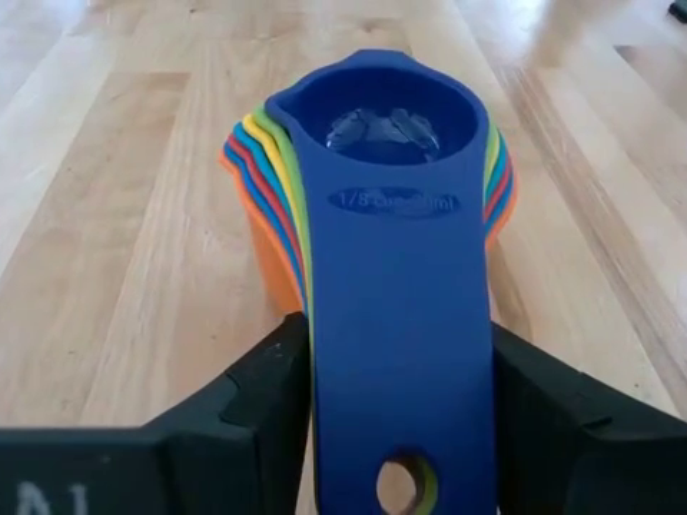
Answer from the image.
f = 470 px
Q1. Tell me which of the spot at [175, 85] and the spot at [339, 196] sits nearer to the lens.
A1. the spot at [339, 196]

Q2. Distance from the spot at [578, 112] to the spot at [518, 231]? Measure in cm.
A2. 11.4cm

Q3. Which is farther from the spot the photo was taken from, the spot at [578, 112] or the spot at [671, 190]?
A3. the spot at [578, 112]

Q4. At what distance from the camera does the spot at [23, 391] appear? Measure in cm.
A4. 14.6cm

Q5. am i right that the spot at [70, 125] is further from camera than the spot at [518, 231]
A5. yep

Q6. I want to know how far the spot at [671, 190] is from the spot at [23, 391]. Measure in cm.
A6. 28.1cm

